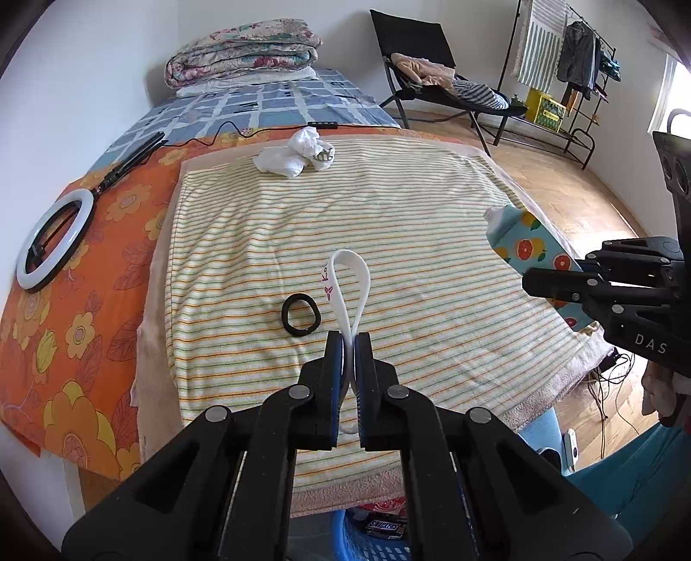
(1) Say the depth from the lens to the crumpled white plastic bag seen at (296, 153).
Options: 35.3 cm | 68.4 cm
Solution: 35.3 cm
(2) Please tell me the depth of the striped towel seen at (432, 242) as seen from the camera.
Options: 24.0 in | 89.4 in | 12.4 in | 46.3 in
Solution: 12.4 in
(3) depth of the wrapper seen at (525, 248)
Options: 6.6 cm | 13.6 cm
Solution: 13.6 cm
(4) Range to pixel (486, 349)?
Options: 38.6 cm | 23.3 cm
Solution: 23.3 cm
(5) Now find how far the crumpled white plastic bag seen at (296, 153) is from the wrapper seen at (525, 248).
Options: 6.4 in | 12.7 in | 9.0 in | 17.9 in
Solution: 12.7 in
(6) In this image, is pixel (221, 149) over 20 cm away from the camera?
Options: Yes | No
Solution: Yes
